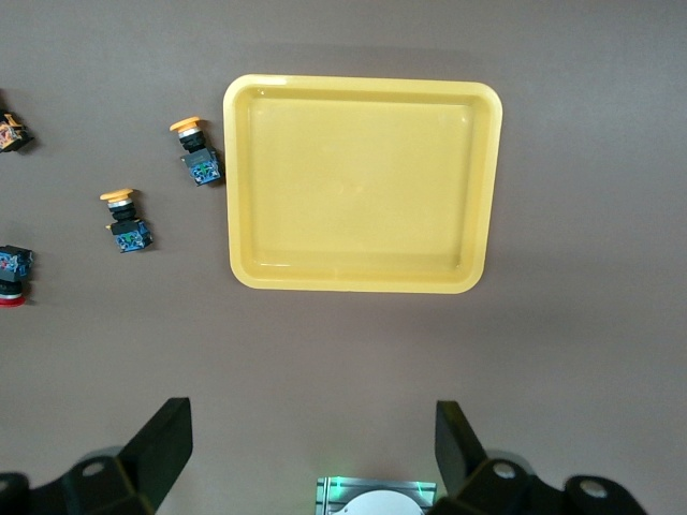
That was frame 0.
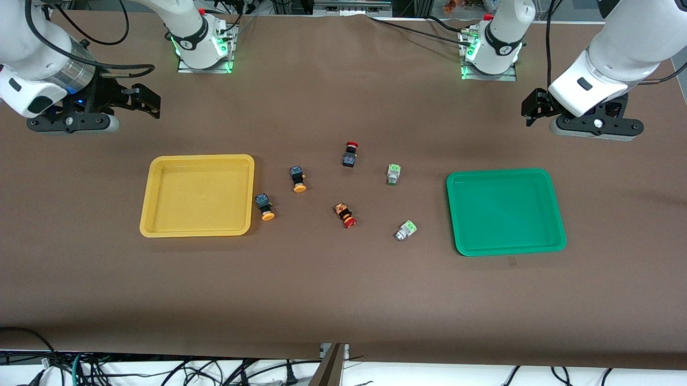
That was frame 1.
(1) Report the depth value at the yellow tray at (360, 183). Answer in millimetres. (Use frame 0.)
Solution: Around 543 mm.
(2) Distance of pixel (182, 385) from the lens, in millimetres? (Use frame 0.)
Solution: I'd say 625 mm.
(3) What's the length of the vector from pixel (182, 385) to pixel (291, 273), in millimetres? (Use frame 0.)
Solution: Just about 250 mm.
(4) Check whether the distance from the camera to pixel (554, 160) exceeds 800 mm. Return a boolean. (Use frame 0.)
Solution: false
